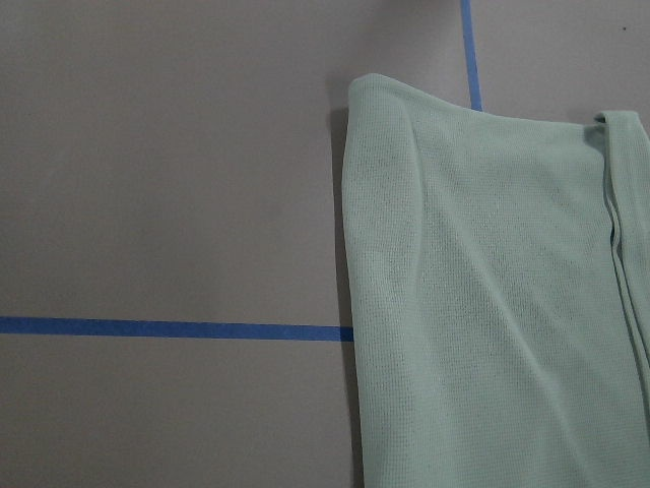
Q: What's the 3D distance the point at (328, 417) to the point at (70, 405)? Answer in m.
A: about 0.155 meters
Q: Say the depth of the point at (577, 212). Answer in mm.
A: about 400 millimeters
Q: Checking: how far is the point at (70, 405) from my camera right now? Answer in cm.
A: about 27.4 centimeters
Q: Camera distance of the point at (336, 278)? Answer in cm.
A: about 33.5 centimeters
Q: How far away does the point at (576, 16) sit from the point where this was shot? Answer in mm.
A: about 478 millimeters
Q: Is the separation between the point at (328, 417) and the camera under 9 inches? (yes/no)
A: no
